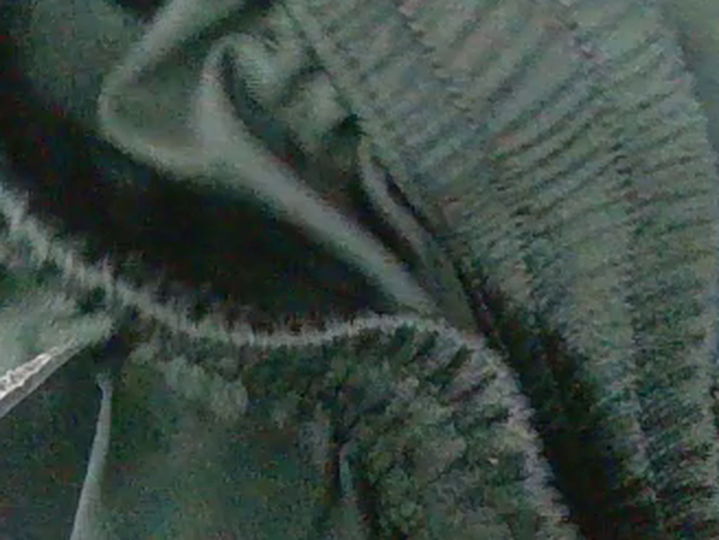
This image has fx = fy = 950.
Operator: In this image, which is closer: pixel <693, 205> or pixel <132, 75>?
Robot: pixel <693, 205>
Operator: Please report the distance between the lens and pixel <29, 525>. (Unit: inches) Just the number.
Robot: 4.9
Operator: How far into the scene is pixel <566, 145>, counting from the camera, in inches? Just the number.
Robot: 5.1
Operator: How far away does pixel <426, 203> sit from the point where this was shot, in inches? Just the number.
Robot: 5.4
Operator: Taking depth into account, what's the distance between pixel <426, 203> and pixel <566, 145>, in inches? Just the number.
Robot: 0.8
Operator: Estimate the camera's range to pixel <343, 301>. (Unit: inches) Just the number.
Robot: 5.6
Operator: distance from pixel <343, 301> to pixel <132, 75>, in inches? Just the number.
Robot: 2.0
